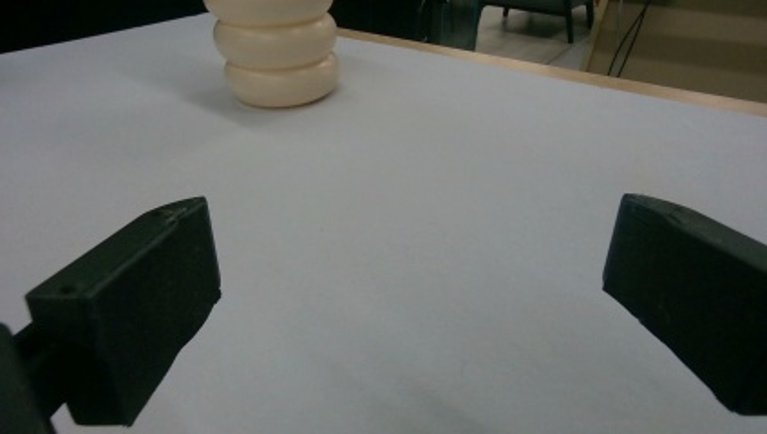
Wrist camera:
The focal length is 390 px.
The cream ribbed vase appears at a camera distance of 304 mm.
